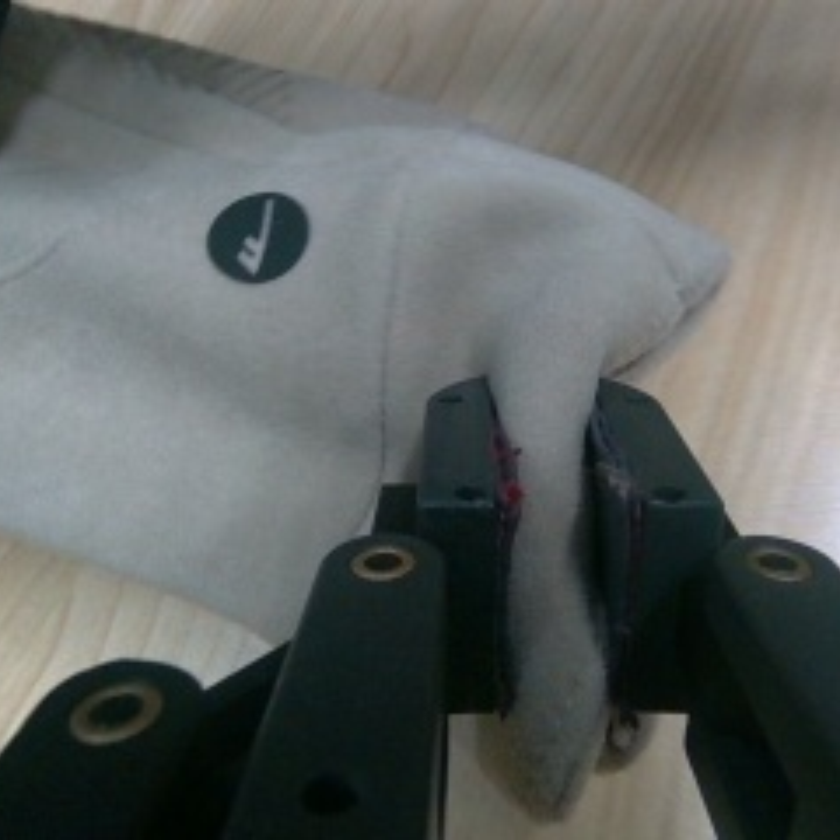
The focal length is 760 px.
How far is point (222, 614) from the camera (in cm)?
12.0
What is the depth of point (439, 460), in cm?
8.6
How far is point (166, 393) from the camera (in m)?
0.134
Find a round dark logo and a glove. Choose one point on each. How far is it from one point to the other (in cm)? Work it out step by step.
Round dark logo: at (260, 225), depth ≈ 13.8 cm
Glove: at (113, 337), depth ≈ 13.5 cm
Gap across the image ≈ 3.3 cm
Depth gap = 13.8 - 13.5 = 0.3 cm
Total distance = sqrt(gap across the image^2 + depth gap^2) = sqrt(3.3^2 + 0.3^2) = 3.3 cm
